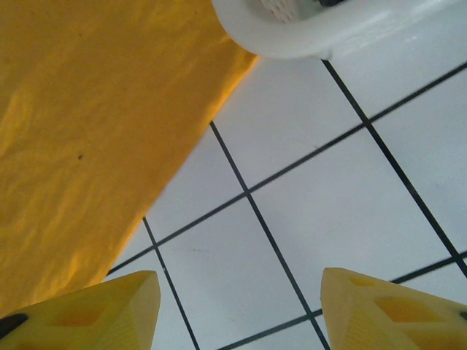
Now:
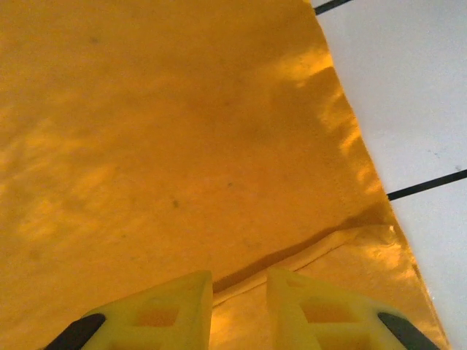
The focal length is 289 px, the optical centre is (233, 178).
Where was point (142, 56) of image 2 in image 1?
[132, 120]
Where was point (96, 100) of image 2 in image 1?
[111, 150]
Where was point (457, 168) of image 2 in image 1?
[315, 147]
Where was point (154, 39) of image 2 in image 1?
[137, 110]
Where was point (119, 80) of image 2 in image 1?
[121, 136]
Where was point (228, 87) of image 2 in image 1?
[176, 127]
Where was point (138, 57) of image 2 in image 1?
[130, 121]
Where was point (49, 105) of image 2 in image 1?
[88, 158]
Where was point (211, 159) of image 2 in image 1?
[171, 171]
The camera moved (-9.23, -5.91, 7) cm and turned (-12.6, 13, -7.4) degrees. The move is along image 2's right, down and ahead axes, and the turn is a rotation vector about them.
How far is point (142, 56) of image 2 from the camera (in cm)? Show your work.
In image 1: (132, 120)
Lens distortion: small
Without the rotation = (132, 120) rotated by (12.6, -13, 7.4) degrees = (53, 17)
Parallax in x = 53 - 142 = -89 px
Pixels from centre = 53 - 233 = -180 px
Depth = (focal length * move right - pixels from centre * move ahead) / parallax = (289 * (-9.23) - (-180) * 7) / (-89) = (-2667.47 - (-1260)) / (-89) = -1407.47 / (-89) = 15.8 cm
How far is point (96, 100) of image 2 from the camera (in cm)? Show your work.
In image 1: (111, 150)
Lens distortion: small
Without the rotation = (111, 150) rotated by (12.6, -13, 7.4) degrees = (24, 50)
Parallax in x = 24 - 96 = -72 px
Pixels from centre = 24 - 233 = -209 px
Depth = (focal length * move right - pixels from centre * move ahead) / parallax = (289 * (-9.23) - (-209) * 7) / (-72) = (-2667.47 - (-1463)) / (-72) = -1204.47 / (-72) = 16.7 cm
